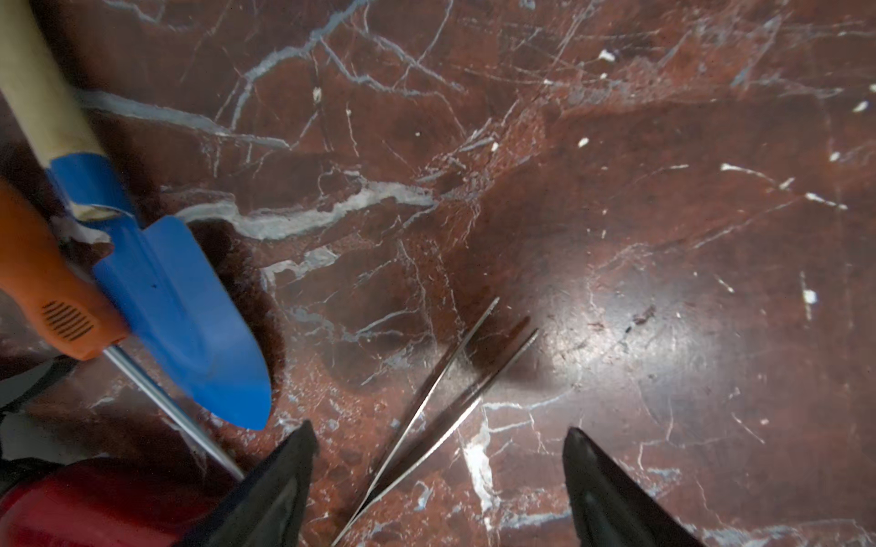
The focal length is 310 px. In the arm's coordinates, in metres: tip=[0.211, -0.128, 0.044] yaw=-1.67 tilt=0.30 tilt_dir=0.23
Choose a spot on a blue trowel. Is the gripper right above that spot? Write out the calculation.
Blue trowel: pixel (190, 322)
Spot straight below the gripper: (442, 379)
Error right in the image ≈ -0.108 m
Error up in the image ≈ 0.023 m
Image right, in the arm's axes = (cos(yaw), sin(yaw)) = (cos(-1.67), sin(-1.67)) = (-0.099, -0.995)
Image up, in the arm's axes = (-sin(yaw), cos(yaw)) = (0.995, -0.099)
Move = error right × image right + error up × image up = -0.108 × (-0.099, -0.995) + 0.023 × (0.995, -0.099) = (0.034, 0.105) m
Goal = tip + move = (0.211, -0.128) + (0.034, 0.105) = (0.245, -0.023) m
Distance to move = √(0.034² + 0.105²) = 0.110 m
Lined up (within 0.02 m)? 0.110 ≥ 0.02, so no
